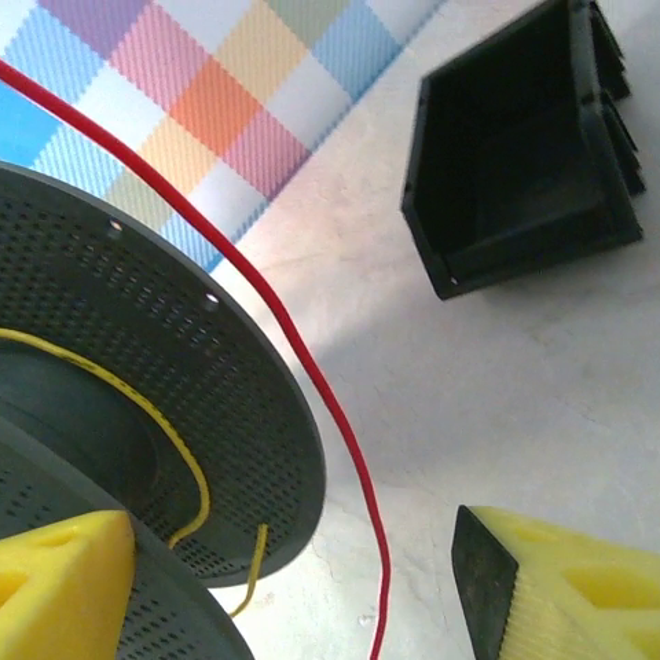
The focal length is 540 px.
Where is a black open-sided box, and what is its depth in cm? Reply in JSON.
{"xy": [524, 151], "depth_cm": 40.7}
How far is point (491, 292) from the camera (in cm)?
36.6
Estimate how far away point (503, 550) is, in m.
0.074
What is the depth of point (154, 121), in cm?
67.8
